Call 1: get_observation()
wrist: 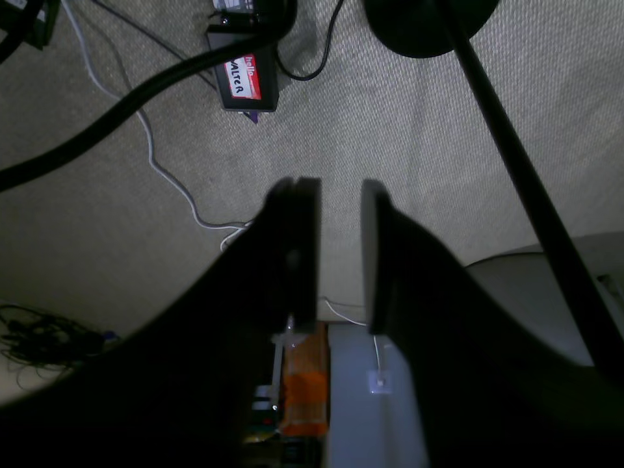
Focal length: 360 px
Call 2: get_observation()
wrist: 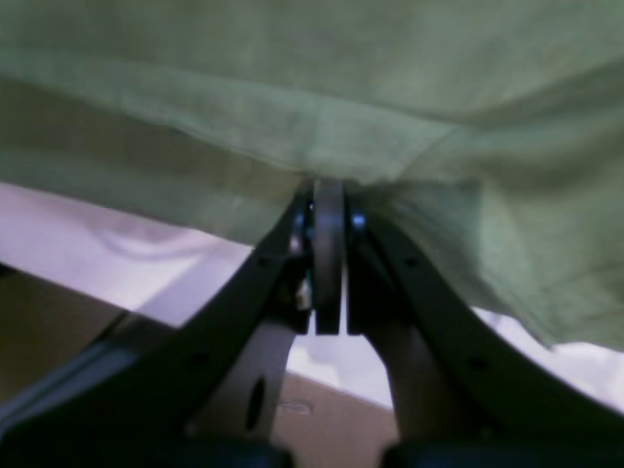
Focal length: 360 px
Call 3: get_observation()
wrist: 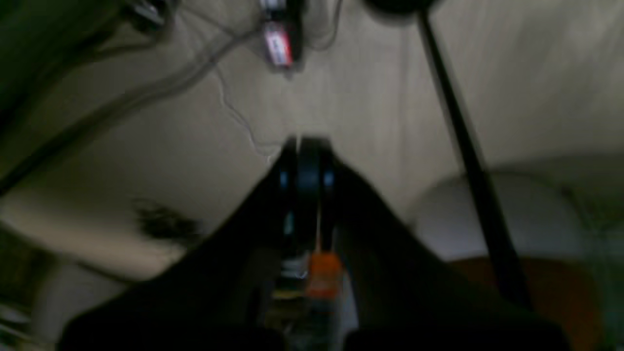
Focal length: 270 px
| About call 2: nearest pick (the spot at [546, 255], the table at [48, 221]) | spot at [546, 255] |
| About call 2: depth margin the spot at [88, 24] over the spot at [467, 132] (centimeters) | 4.2 |
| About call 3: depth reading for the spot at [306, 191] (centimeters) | 9.1 |
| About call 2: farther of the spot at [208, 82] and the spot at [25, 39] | spot at [25, 39] |
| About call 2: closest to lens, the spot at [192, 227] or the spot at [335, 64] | spot at [335, 64] |
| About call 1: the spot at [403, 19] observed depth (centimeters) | 55.7 |
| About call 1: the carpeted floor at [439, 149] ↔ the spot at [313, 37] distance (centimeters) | 34.1 |
